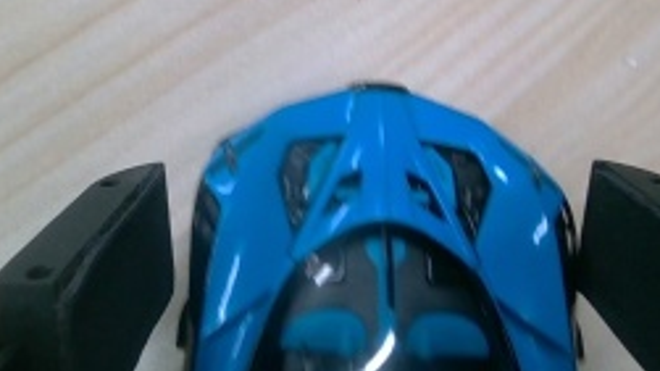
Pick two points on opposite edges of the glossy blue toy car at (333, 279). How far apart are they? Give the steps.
Actual size ≈ 5.3 cm
Endpoints: (191, 280), (567, 278)
Apparent size = sqrt((567 - 191)^2 + (280 - 278)^2) = 376 px
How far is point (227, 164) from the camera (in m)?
0.088
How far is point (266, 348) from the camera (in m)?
0.074
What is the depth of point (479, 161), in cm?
8.5
